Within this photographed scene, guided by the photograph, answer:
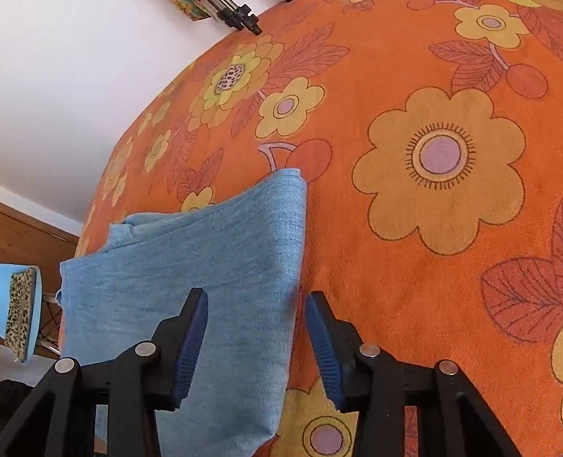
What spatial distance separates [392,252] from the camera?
130 mm

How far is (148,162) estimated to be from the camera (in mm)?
394

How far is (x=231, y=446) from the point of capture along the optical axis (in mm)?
116

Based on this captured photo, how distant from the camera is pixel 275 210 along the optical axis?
152 millimetres

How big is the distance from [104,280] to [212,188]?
0.19 m

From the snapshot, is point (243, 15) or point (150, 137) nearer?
point (243, 15)

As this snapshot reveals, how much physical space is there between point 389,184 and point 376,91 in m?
0.08

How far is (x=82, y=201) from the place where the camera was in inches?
48.28

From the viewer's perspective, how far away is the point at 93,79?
1.611 feet

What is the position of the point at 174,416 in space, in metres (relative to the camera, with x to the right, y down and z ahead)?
(-0.071, 0.133, 0.151)

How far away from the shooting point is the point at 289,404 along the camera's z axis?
0.13 m

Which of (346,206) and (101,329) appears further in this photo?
(101,329)

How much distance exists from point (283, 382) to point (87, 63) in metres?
0.71

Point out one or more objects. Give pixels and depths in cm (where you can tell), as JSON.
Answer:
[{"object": "bedspread", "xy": [454, 168], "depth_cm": 12.3}, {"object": "blue lamp shade", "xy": [4, 307]}]

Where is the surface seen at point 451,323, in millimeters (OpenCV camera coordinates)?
(76, 41, 100)

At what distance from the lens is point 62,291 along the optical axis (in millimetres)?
361

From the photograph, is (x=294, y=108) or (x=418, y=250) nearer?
(x=418, y=250)

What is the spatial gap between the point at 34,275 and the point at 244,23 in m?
1.04
